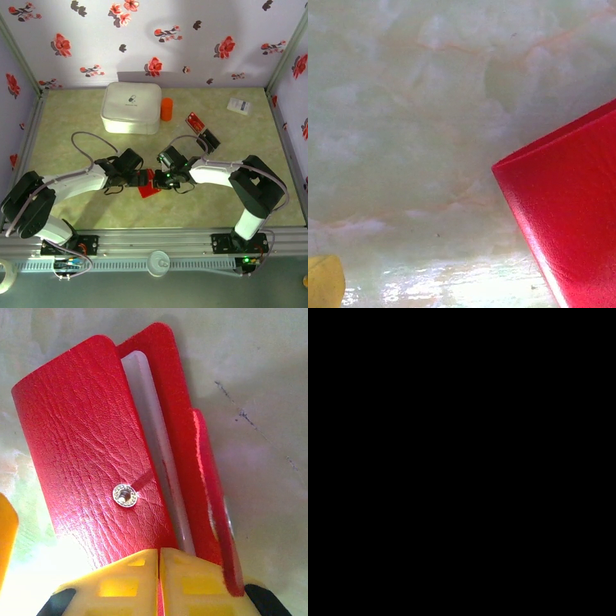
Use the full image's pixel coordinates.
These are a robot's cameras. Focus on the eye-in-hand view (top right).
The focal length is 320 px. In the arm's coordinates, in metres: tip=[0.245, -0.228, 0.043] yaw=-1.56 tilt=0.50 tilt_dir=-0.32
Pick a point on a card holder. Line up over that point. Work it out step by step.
Card holder: at (615, 226)
Going straight down, the gripper lands at: (489, 225)
Gap right in the picture ~ 0.044 m
Gap up in the picture ~ 0.002 m
Picture right, in the arm's axes = (cos(yaw), sin(yaw)) = (cos(-1.56), sin(-1.56)) = (0.011, -1.000)
Picture up, in the arm's axes = (-sin(yaw), cos(yaw)) = (1.000, 0.011)
Move = gap right * picture right + gap up * picture up = 0.044 * (0.011, -1.000) + 0.002 * (1.000, 0.011) = (0.002, -0.044) m
New position = tip + move = (0.245, -0.228) + (0.002, -0.044) = (0.247, -0.272) m
Length of the move = sqrt(0.002**2 + (-0.044)**2) = 0.044 m
Lined up already (within 0.02 m)? 0.044 >= 0.02, so no
